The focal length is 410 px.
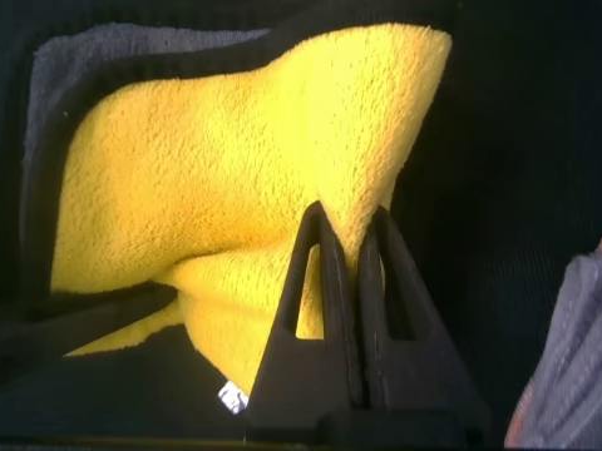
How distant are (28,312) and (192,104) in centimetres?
9.3

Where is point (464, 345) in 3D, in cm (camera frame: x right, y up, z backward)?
(6.7, -4.9, -16.5)

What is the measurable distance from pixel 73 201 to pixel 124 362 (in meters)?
0.122

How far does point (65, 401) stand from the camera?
24.2 cm

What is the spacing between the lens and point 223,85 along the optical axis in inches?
5.65

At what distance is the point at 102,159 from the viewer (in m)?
0.144

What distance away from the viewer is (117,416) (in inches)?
9.05

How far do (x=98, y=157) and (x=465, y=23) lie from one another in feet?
0.501

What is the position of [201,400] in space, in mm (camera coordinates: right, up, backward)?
(-52, -92, -213)

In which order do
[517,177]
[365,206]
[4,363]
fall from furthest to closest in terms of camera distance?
[517,177] → [4,363] → [365,206]

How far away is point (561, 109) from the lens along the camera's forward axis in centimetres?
15.5

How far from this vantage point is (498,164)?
16.2 cm

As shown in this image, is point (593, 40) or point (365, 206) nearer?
point (365, 206)

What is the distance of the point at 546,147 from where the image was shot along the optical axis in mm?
157

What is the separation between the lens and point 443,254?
0.547 ft

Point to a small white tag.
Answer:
[233,397]

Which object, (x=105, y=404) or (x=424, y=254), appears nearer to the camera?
(x=424, y=254)

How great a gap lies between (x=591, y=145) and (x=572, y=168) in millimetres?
10
